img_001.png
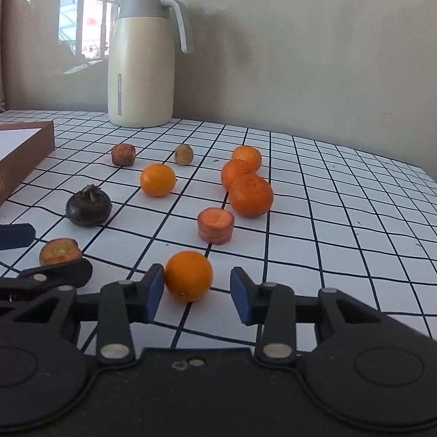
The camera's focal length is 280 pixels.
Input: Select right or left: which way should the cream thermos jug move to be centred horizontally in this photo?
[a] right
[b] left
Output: a
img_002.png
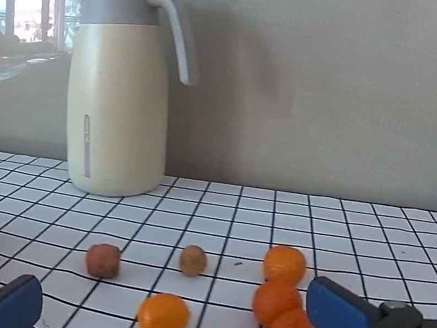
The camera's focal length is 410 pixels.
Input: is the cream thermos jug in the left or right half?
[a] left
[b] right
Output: a
